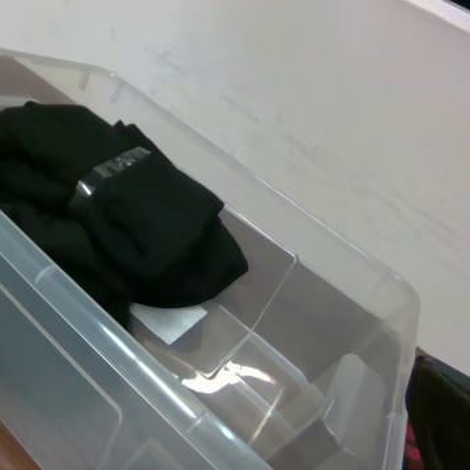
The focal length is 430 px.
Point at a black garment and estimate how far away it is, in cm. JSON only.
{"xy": [141, 243], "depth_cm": 30.7}
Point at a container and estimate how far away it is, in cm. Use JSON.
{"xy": [257, 384], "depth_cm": 36.7}
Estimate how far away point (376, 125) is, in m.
0.575
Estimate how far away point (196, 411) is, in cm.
15.1
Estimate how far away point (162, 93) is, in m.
0.680
